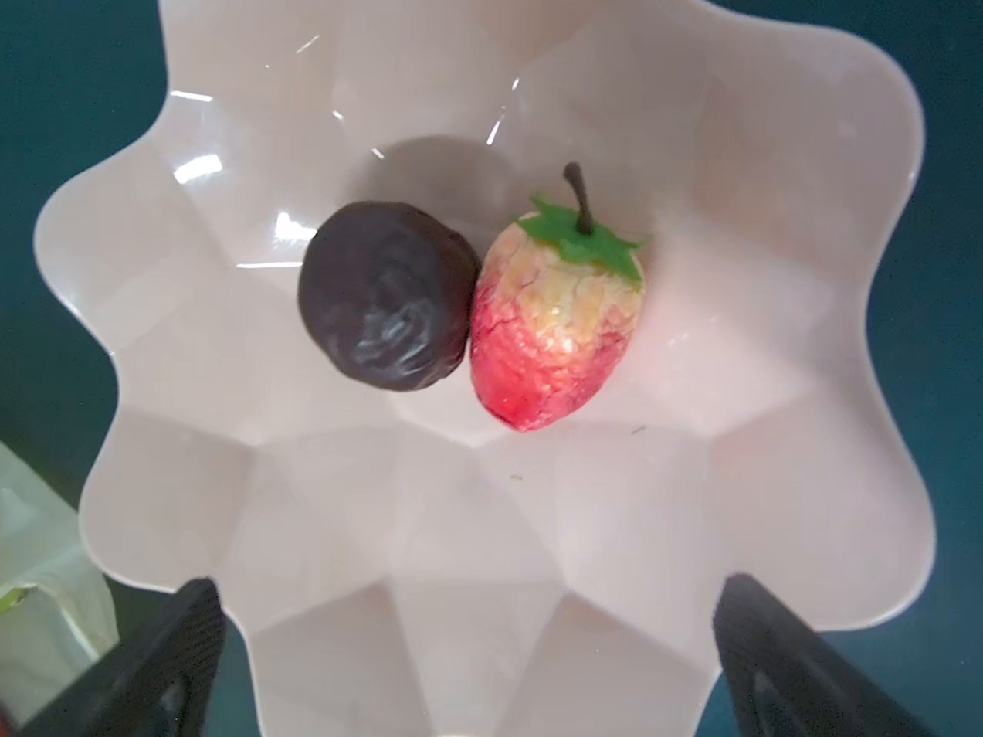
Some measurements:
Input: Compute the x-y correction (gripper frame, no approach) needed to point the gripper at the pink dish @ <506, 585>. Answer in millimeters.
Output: right by 19 millimeters; down by 67 millimeters
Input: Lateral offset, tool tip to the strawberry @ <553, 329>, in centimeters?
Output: right by 2.8 centimeters
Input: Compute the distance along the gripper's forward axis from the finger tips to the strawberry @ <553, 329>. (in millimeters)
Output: 65 millimeters
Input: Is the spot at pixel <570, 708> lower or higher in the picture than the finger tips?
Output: lower
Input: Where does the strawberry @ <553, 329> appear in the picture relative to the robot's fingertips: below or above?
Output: above
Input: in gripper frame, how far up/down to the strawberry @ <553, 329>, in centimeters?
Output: up by 2.2 centimeters
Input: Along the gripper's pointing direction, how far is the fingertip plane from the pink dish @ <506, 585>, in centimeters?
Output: 5.9 centimeters
